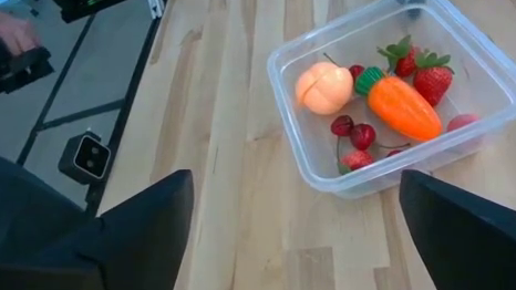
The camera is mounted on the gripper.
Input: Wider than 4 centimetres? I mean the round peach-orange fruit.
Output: yes
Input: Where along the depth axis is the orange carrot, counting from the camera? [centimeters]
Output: 30.0 centimetres
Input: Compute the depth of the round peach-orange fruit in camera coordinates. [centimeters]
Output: 33.6 centimetres
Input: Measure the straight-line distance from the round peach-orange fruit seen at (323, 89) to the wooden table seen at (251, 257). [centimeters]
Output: 16.4 centimetres
